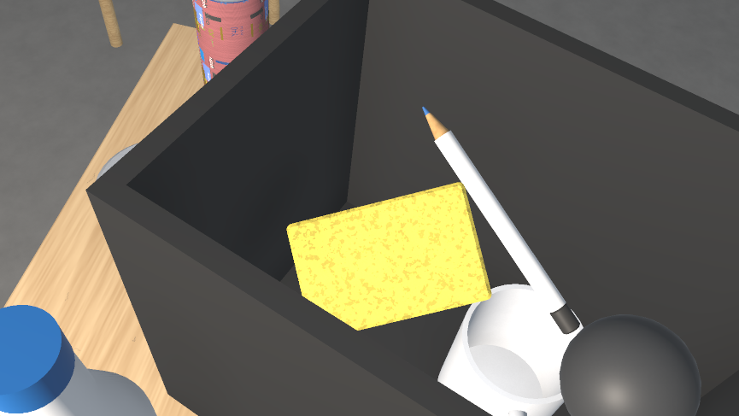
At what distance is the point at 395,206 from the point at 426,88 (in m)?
0.075

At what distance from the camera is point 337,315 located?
15.22 inches

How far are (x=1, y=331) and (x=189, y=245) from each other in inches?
2.63

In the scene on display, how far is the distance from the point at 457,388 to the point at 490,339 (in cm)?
6.8

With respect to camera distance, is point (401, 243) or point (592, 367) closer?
point (592, 367)

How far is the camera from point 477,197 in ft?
1.256

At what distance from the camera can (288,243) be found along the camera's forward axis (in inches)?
18.63

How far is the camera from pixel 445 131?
38.4cm

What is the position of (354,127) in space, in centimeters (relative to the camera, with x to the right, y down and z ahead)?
(-1.0, -5.3, 47.4)

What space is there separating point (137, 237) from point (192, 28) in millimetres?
410

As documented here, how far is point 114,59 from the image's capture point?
165.5 centimetres

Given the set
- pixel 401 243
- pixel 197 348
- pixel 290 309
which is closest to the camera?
pixel 290 309

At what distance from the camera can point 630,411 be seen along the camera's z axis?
327 millimetres

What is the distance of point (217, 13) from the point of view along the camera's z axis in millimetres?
481

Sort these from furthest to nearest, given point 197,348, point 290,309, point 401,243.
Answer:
1. point 401,243
2. point 197,348
3. point 290,309

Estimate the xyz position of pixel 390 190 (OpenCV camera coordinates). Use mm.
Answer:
(15, -13, 501)

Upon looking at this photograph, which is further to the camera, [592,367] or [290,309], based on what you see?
[592,367]

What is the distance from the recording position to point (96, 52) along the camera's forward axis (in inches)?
65.42

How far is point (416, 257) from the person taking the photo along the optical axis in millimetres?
385

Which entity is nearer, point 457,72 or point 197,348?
point 197,348

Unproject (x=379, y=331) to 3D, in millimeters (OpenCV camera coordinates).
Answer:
(7, 84, 484)

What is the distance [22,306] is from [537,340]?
1.037 feet

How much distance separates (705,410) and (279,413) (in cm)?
27.8
